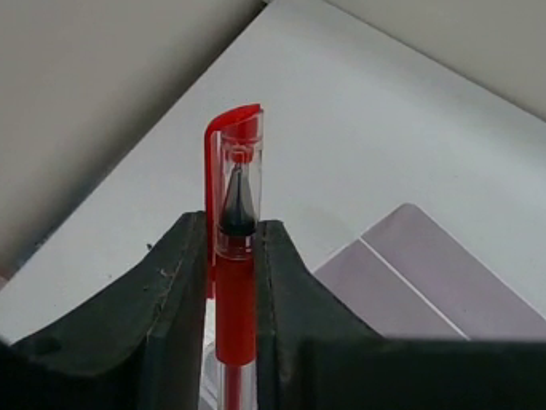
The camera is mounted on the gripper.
camera range to pixel (482, 51) = 16.8 inches
pixel (321, 192) distance from lens = 15.6 inches
larger camera distance pixel (329, 139) or pixel (55, 131) = Pixel (329, 139)
distance from camera to pixel (16, 150) = 12.3 inches
camera depth of pixel (326, 88) = 17.1 inches
pixel (391, 160) depth estimate = 16.3 inches
estimated 3D distance, pixel (326, 88) to pixel (55, 131) = 7.5 inches
